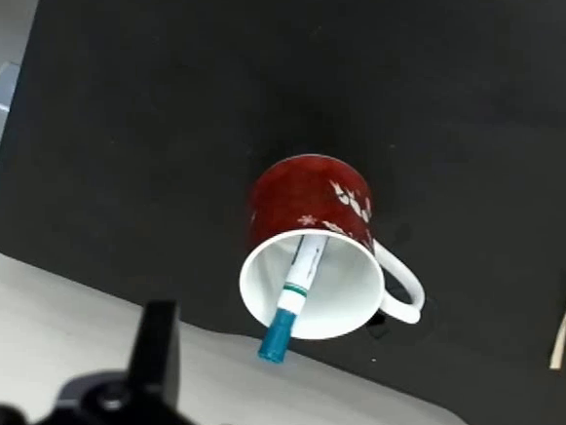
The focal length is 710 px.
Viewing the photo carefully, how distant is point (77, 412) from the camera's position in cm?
11.0

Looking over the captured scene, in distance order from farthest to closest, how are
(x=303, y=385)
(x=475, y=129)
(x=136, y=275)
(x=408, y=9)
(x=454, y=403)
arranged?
1. (x=303, y=385)
2. (x=454, y=403)
3. (x=136, y=275)
4. (x=475, y=129)
5. (x=408, y=9)

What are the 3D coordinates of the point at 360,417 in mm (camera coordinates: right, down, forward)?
(78, 209, 723)

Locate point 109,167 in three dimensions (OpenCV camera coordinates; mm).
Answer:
(-127, -33, 517)

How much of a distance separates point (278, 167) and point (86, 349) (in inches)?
11.39

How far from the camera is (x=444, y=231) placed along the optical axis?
550 millimetres

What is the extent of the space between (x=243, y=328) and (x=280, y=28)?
10.26 inches

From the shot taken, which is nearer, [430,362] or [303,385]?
[430,362]

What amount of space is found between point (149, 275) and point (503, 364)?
0.31 m

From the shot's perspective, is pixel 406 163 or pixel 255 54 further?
pixel 406 163

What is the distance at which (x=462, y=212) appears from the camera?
54.2 centimetres

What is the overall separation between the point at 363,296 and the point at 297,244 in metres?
0.06

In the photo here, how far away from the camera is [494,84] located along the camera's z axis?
0.48 meters

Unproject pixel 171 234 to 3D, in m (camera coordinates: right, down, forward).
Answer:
(-0.087, 0.017, 0.553)

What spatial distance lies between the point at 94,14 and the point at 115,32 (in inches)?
0.66

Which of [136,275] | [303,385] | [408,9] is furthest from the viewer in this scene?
[303,385]

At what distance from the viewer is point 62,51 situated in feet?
1.54

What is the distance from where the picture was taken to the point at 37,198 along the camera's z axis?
0.53 metres

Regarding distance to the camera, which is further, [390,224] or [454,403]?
[454,403]

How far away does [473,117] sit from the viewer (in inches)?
19.62

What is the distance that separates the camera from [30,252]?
560 mm

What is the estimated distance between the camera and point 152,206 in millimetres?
537

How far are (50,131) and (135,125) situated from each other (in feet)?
0.20
